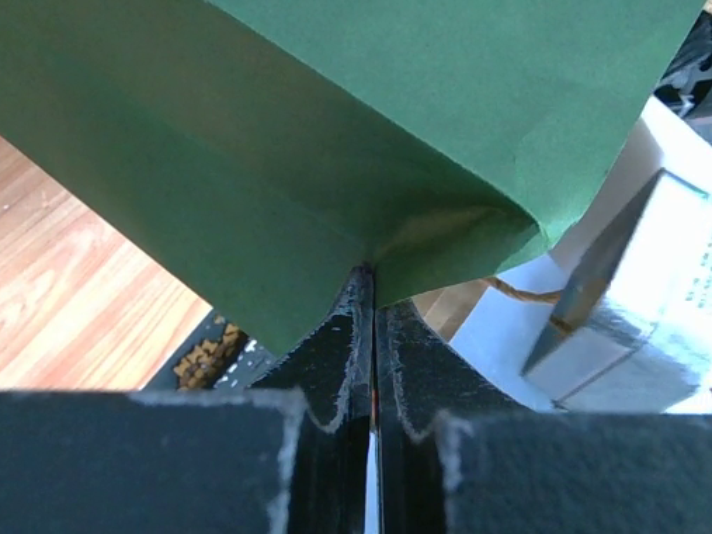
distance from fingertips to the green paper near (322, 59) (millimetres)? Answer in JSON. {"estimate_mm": 64}
